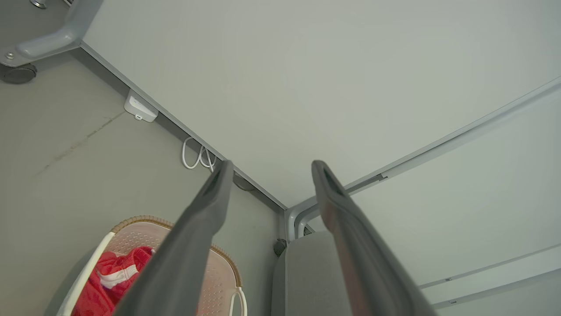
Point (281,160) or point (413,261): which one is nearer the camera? point (281,160)
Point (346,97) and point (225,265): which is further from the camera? point (346,97)
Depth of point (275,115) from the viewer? 67.9 centimetres
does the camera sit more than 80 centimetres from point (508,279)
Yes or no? yes
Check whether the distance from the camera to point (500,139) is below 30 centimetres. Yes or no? no
